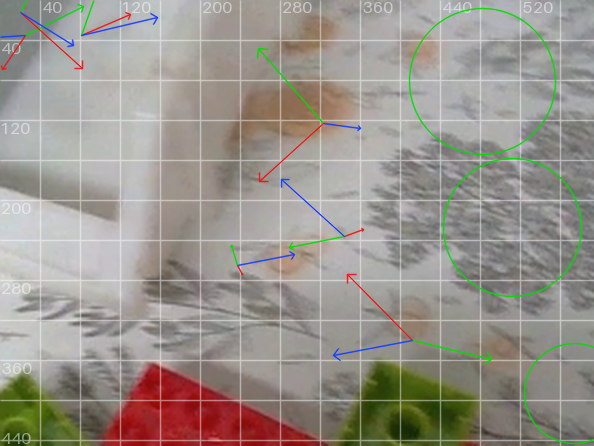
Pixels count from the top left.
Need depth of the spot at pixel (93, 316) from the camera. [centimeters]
29.0 centimetres

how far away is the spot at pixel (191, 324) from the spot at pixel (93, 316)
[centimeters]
3.6 centimetres

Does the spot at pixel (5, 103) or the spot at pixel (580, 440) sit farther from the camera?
The spot at pixel (5, 103)

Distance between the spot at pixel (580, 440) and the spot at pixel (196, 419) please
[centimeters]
11.3 centimetres

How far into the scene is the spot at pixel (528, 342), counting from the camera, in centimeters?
27.5 centimetres

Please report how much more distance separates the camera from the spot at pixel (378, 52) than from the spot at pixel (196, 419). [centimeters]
10.2 centimetres

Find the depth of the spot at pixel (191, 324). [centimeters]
28.6 centimetres

